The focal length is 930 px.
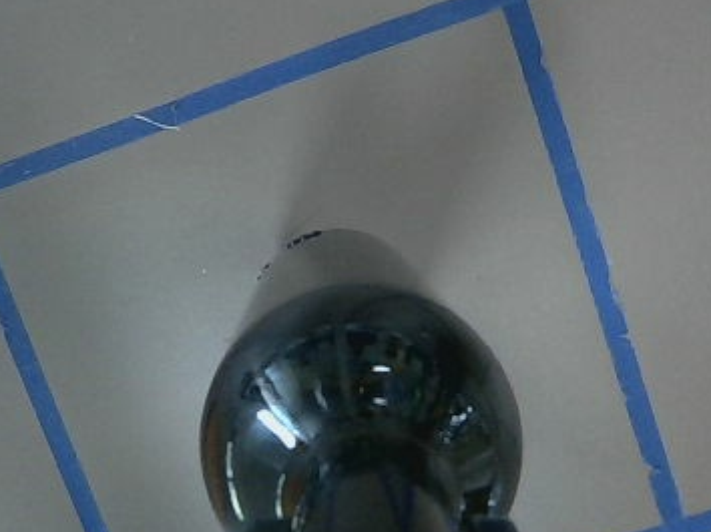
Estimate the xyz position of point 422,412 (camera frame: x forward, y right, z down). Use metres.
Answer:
(0.196, 0.014, 0.030)

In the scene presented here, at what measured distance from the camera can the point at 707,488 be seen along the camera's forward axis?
1.338ft

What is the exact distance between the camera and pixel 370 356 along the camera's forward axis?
0.201 metres

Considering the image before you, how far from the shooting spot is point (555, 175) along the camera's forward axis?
382 mm

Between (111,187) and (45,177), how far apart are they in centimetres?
2.8

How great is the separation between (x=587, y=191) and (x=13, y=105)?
239 mm

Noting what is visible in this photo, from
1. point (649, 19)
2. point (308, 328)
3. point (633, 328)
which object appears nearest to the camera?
point (308, 328)

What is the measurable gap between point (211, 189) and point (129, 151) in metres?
0.038

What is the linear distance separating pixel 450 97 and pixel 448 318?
0.180 meters

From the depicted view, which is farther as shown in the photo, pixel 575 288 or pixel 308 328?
pixel 575 288

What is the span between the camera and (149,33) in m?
0.373

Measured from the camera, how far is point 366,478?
168 millimetres

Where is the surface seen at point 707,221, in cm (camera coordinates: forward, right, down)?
(38.5, 14.2, -1.8)

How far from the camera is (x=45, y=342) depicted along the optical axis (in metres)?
0.399

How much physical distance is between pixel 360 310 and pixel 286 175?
182 mm

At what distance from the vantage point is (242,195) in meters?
0.385

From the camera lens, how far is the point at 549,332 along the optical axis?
39.5 cm

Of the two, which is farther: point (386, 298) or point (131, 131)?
point (131, 131)

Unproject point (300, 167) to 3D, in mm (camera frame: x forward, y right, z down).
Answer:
(383, -23, -41)

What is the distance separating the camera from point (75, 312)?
39.6cm

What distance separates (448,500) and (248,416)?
2.06 inches

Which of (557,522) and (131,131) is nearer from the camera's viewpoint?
(131,131)

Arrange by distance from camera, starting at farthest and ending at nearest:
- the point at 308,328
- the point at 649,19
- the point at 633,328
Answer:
the point at 633,328 → the point at 649,19 → the point at 308,328
